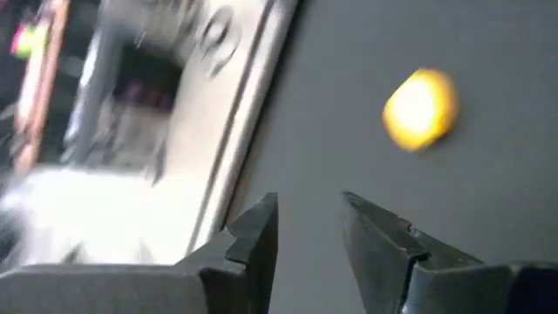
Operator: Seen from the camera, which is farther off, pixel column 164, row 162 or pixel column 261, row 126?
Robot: pixel column 164, row 162
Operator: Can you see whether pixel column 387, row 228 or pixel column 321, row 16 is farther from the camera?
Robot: pixel column 321, row 16
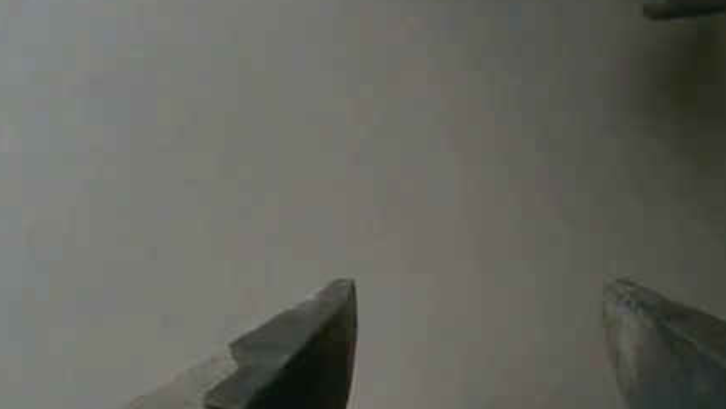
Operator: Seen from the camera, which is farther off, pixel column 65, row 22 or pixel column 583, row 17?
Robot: pixel column 65, row 22
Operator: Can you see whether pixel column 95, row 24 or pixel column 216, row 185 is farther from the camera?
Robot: pixel column 95, row 24
